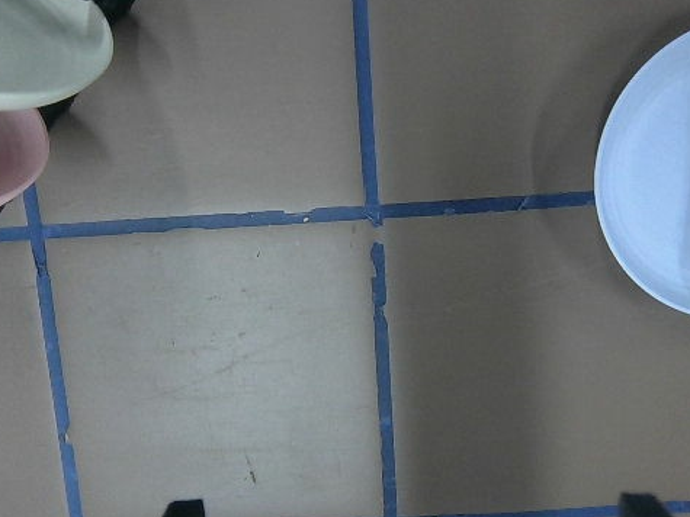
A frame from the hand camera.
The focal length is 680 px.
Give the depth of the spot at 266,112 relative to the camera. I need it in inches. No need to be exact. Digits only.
18
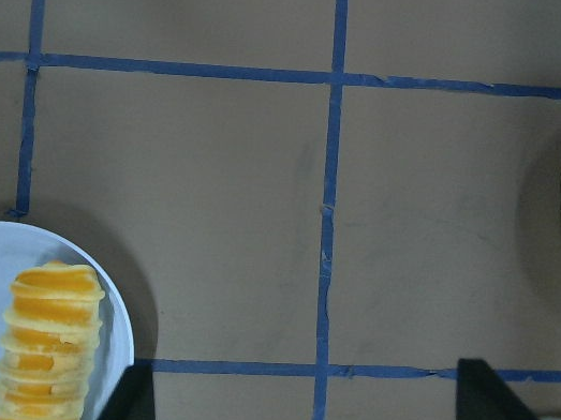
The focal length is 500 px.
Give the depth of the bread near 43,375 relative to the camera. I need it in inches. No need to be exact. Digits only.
13
